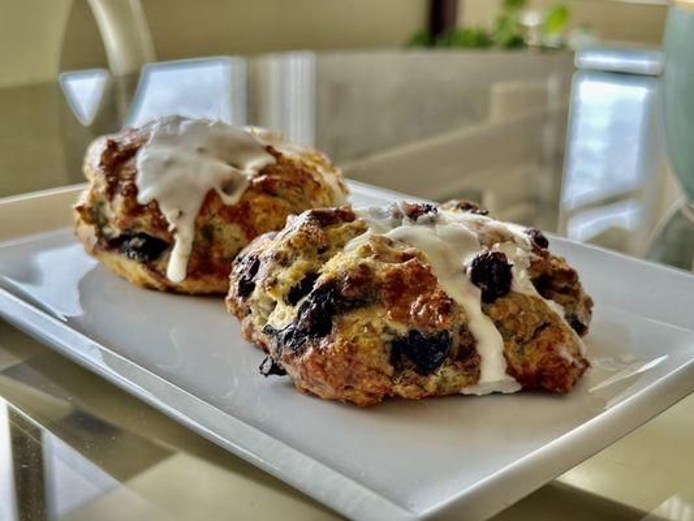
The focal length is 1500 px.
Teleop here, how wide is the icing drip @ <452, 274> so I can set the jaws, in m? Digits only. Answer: 0.027
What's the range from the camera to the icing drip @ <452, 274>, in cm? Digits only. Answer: 41.3
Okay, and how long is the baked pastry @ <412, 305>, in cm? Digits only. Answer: 9.9
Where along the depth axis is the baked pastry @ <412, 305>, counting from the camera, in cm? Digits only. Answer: 40.2
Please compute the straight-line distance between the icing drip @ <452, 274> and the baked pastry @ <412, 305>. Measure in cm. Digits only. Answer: 1.8
